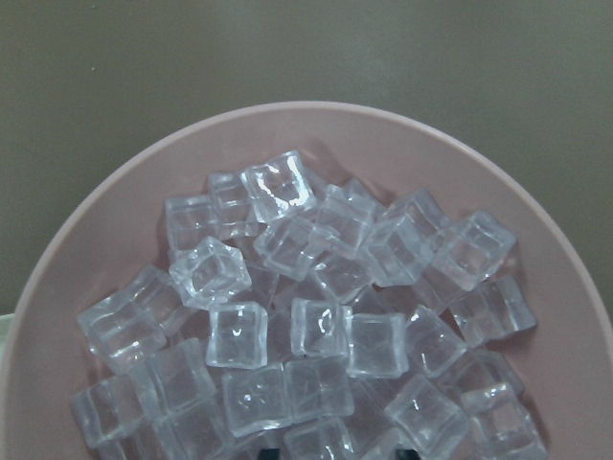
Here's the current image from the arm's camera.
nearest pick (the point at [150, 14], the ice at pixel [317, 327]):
the ice at pixel [317, 327]
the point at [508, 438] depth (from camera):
0.168 meters
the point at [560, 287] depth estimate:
0.163 meters
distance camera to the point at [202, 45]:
0.314 meters
